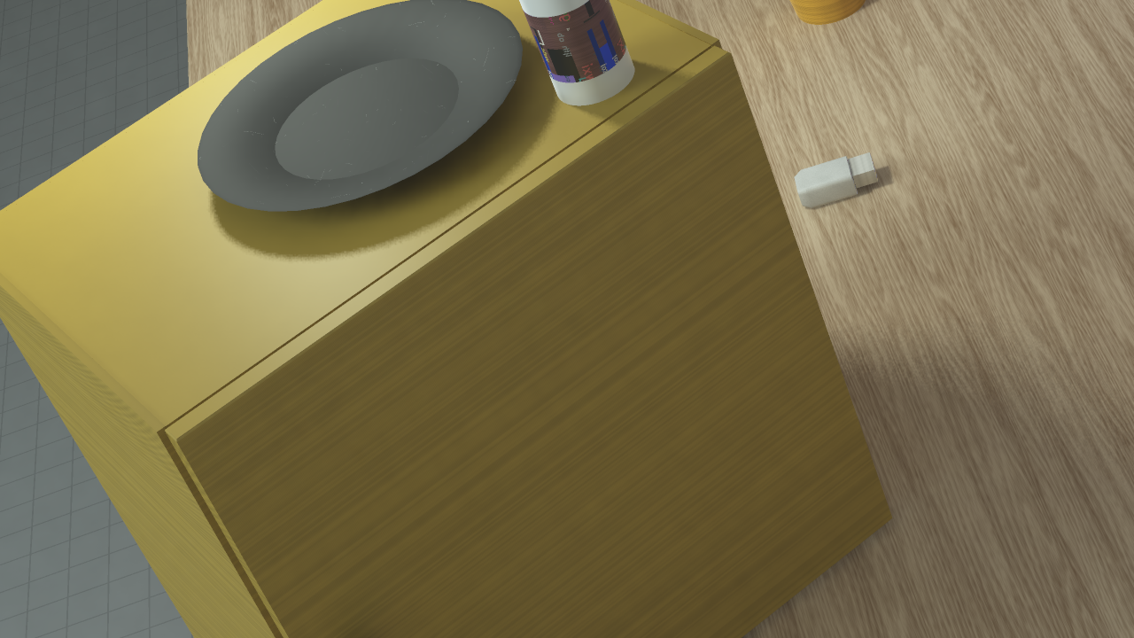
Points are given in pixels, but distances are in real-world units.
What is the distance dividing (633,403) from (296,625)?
0.22 m

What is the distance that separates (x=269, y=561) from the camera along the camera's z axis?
1.26 m

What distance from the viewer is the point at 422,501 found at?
129.9 centimetres

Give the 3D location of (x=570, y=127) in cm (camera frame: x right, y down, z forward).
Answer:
(0.2, -9.9, 129.7)

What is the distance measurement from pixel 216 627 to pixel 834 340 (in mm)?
453

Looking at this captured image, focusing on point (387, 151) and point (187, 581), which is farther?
point (187, 581)

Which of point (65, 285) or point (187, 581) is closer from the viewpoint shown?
point (65, 285)

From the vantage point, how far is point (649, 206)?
4.300ft

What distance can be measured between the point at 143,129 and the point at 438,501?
0.30 metres

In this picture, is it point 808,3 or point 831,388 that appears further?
point 808,3

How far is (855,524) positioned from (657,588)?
0.469 ft

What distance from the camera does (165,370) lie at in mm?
1249

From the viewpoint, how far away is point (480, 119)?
1302 millimetres

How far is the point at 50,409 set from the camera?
10.141ft

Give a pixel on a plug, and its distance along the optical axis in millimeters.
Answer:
[834, 180], 1758 millimeters

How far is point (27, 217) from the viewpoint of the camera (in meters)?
1.41

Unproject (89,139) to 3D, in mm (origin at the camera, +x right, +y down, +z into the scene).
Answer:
(-679, -255, 3579)

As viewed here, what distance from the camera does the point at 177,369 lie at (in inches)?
49.04
